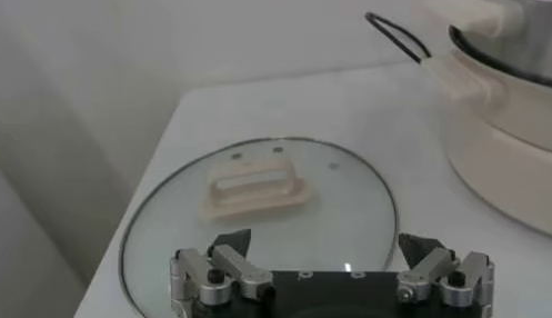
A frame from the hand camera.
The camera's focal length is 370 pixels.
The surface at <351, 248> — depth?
The surface at <351, 248> is at a depth of 34.4cm.
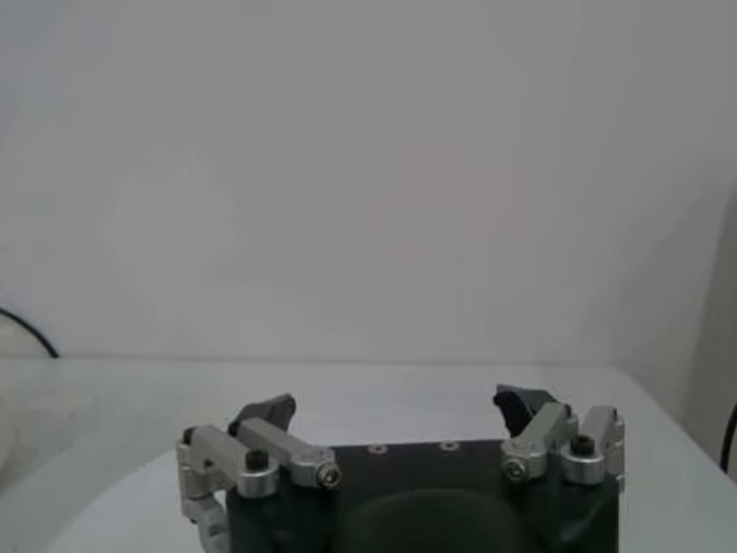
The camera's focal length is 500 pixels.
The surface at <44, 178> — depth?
The surface at <44, 178> is at a depth of 59.8cm.
